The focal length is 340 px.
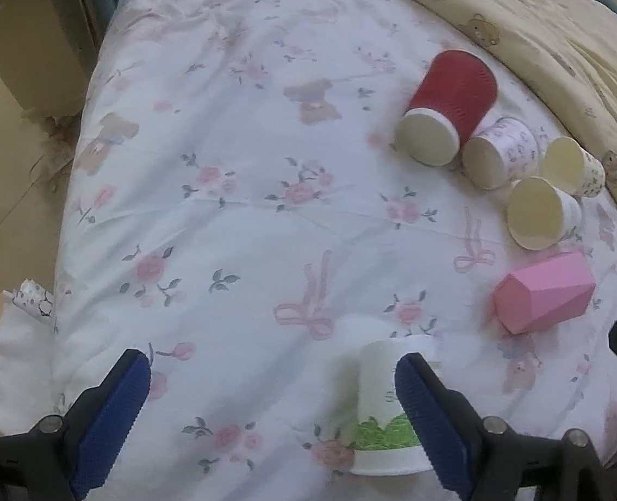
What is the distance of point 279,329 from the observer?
0.718ft

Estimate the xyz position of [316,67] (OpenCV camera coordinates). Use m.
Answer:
(0.013, -0.199, 0.327)

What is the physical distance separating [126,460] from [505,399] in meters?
0.29

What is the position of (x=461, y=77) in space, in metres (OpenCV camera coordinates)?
(0.158, -0.173, 0.280)

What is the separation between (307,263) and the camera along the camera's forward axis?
0.795 ft

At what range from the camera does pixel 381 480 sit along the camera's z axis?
19.0 centimetres

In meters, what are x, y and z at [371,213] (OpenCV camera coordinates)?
(0.052, -0.030, 0.271)

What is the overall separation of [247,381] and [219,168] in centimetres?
16.6

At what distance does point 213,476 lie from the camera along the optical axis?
0.548 ft

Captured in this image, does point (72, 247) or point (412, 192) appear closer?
point (72, 247)

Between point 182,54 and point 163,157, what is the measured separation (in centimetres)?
14.6

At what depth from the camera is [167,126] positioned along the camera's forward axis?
252mm

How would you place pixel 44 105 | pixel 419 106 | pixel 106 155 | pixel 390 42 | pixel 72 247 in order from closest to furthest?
pixel 72 247
pixel 106 155
pixel 419 106
pixel 390 42
pixel 44 105

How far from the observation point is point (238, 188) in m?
0.26

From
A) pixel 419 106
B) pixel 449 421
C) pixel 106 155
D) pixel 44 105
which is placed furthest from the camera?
pixel 44 105

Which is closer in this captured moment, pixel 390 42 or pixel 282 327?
pixel 282 327

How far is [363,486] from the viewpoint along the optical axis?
18.6 centimetres

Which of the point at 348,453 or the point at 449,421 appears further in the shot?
the point at 348,453

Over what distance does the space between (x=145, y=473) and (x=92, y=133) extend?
10.77 inches

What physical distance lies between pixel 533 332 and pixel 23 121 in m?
1.39

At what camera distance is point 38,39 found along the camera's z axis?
42.1 centimetres

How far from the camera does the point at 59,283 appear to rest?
19.3 cm

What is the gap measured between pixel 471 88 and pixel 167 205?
30.4 cm
